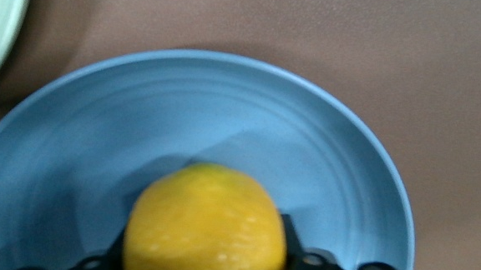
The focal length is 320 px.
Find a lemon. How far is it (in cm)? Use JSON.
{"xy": [205, 244], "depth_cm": 9.9}
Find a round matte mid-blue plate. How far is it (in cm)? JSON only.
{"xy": [55, 180], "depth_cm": 13.8}
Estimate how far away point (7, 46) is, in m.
0.111
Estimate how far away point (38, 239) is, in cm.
14.3
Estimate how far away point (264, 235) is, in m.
0.106
